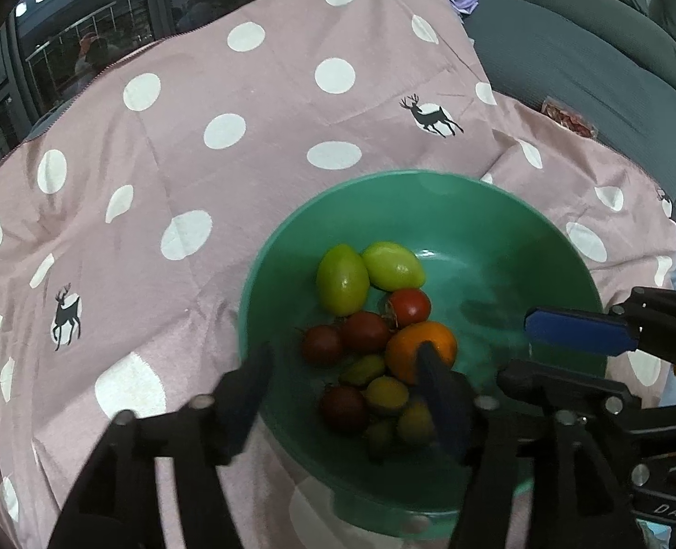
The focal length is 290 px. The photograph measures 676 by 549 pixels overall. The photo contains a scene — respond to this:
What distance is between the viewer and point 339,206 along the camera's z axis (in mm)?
195

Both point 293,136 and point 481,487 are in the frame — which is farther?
point 293,136

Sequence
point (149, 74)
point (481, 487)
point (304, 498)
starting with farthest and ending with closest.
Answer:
1. point (149, 74)
2. point (304, 498)
3. point (481, 487)

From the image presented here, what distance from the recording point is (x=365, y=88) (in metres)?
0.40

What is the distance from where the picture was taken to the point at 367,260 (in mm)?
212

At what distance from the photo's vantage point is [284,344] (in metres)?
0.17

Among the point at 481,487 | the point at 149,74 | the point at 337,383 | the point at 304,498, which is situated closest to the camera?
the point at 481,487

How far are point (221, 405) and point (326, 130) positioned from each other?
39.5 centimetres

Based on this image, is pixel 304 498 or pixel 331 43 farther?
pixel 331 43

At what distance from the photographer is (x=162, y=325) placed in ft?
0.72

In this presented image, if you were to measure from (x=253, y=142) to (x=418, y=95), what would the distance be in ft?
0.94

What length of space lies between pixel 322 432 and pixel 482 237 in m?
0.18

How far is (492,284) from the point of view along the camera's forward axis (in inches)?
8.28

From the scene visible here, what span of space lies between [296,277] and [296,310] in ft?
0.08

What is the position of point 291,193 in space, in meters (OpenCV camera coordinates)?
(-0.051, -0.090, 0.305)

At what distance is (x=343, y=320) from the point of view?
205 mm

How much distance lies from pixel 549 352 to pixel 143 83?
61.8 centimetres

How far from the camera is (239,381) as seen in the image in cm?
8.9

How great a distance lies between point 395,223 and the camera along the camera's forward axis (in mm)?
216

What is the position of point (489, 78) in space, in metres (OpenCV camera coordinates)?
(0.316, -0.418, 0.435)

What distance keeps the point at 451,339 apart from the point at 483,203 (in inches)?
4.09

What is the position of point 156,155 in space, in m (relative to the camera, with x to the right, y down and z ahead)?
(-0.287, -0.185, 0.353)

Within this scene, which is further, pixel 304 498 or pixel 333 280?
pixel 333 280
